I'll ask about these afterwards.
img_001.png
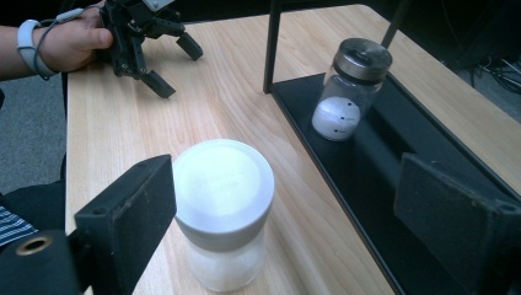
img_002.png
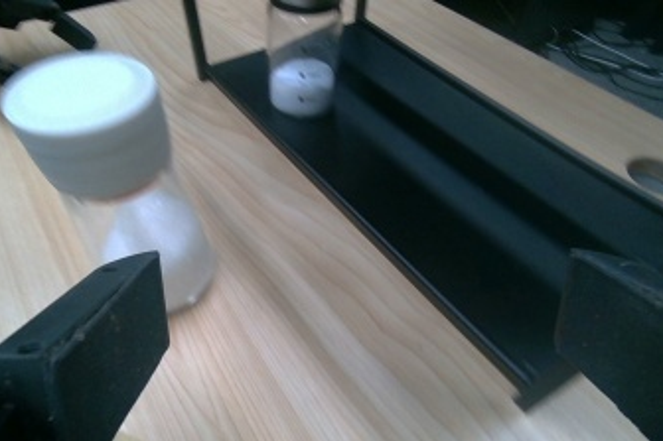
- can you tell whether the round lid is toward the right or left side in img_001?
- right
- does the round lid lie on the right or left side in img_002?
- left
